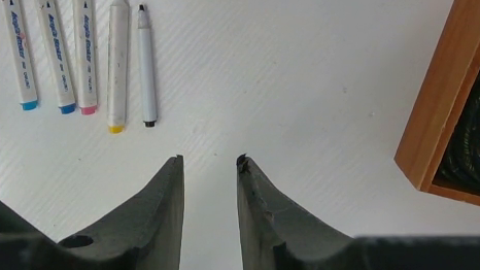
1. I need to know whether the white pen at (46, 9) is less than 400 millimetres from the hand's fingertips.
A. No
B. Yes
B.
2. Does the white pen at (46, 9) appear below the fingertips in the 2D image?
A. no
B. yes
A.
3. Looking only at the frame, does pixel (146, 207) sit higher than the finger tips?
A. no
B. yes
A.
